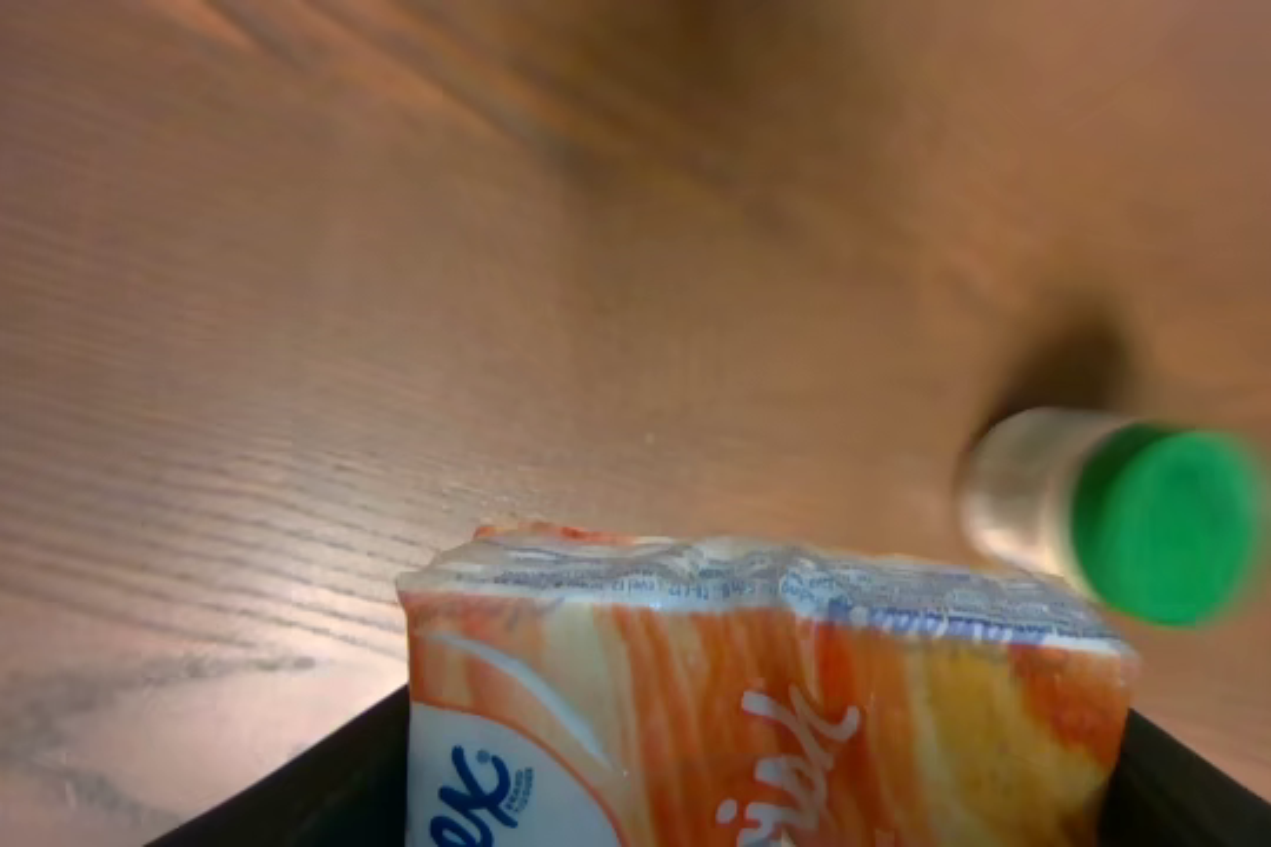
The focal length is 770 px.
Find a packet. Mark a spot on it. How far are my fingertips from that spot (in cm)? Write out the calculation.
Where the fingertips would meet: at (741, 694), depth ≈ 9.5 cm
Packet: at (740, 692), depth ≈ 6.5 cm
Forward = object depth − fingertip depth = 6.5 − 9.5 = -3.0 cm
Right of the fingertips ≈ 0.0 cm
Down from the fingertips ≈ -1.1 cm
Total distance = √(forward² + right² + down²) = √((-3.0)² + 0.0² + (-1.1)²) = 3.2 cm
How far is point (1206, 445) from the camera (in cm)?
24.6
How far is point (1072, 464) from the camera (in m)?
0.261
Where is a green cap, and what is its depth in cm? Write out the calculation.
Position in the image: (1170, 516)
Edge pixels: (1155, 623), (1181, 432)
Span in pixels = √((1181 − 1155)² + (623 − 432)²) = 193 px
Real span ≈ 6.2 cm
Distance from the camera = focal length × real span ÷ span in pixels = 770 × 6.2 ÷ 193 = 24.7 cm
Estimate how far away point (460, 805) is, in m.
0.068
